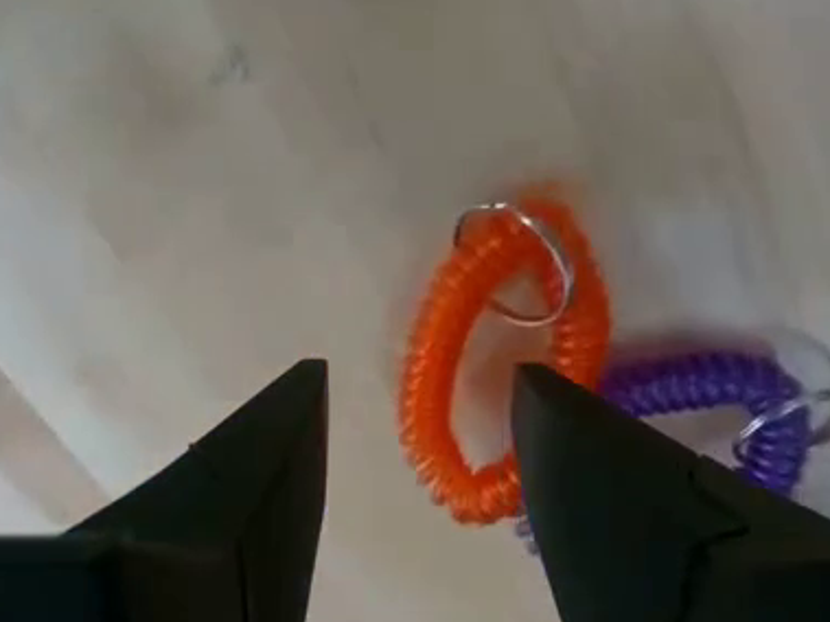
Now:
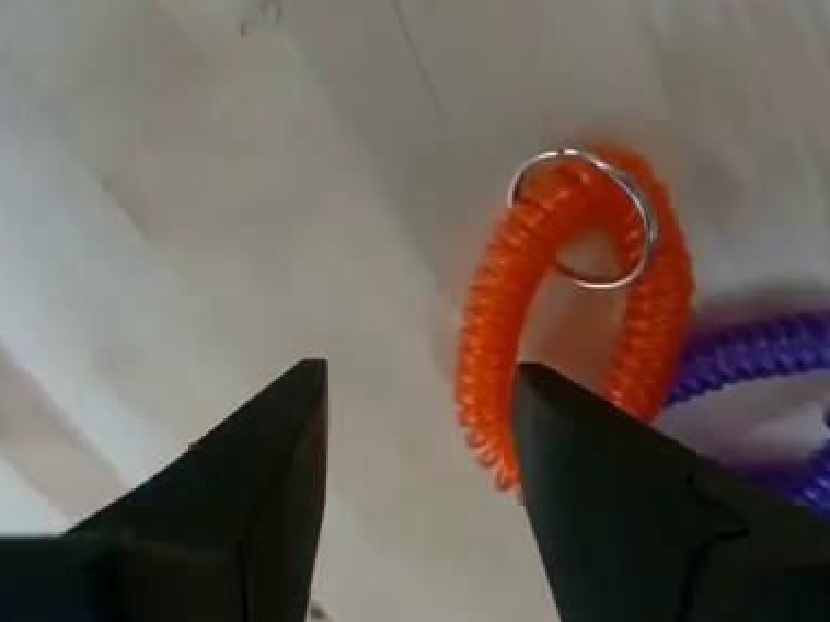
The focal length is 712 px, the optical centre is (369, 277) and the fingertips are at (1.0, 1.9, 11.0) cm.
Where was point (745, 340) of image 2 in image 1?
[659, 376]
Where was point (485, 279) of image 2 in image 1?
[427, 313]
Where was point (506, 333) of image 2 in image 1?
[446, 363]
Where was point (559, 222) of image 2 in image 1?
[491, 266]
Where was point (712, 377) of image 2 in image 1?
[629, 409]
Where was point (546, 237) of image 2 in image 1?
[480, 279]
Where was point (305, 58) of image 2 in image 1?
[268, 109]
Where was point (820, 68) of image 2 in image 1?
[722, 132]
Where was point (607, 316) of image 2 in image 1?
[535, 350]
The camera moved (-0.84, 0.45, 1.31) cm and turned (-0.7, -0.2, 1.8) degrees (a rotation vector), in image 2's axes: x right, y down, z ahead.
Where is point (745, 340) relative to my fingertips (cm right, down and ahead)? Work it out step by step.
Match in image 1: (659, 376)
Lens distortion: small
Corrected for the turn = (659, 376) rotated by (0.7, 0.2, -1.8) degrees = (664, 358)
Disparity in x = 664 - 745 = -81 px
Pixels from centre = 664 - 369 = 295 px
Depth = (focal length * move right - pixels from centre * move ahead) / disparity = (712 * (-0.84) - 295 * 1.31) / (-81) = (-598.08 - 386.45) / (-81) = -984.53 / (-81) = 12.2 cm
Right of the camera = (x - centre x) * depth / focal length = (745 - 369) * 12.2 / 712 = 6.4 cm
Down from the camera = (y - centre y) * depth / focal length = (340 - 277) * 12.2 / 712 = 1.1 cm
Offset = (right, down, depth) - fingertips = (6.4, 1.1, 12.2) - (1.0, 1.9, 11.0) = (5.4, -0.8, 1.2) cm
Between the fingers? no
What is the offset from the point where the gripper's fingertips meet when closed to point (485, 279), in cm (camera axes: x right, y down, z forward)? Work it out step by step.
Match in image 1: (427, 313)
Lens distortion: small
Corrected for the turn = (427, 313) rotated by (0.7, 0.2, -1.8) degrees = (430, 302)
Disparity in x = 430 - 485 = -55 px
Pixels from centre = 430 - 369 = 61 px
Depth = (focal length * move right - pixels from centre * move ahead) / disparity = (712 * (-0.84) - 61 * 1.31) / (-55) = (-598.08 - 79.91) / (-55) = -677.99 / (-55) = 12.3 cm
Right of the camera = (x - centre x) * depth / focal length = (485 - 369) * 12.3 / 712 = 2.0 cm
Down from the camera = (y - centre y) * depth / focal length = (279 - 277) * 12.3 / 712 = 0.0 cm
Offset = (right, down, depth) - fingertips = (2.0, 0.0, 12.3) - (1.0, 1.9, 11.0) = (1.0, -1.9, 1.3) cm
Between the fingers? no
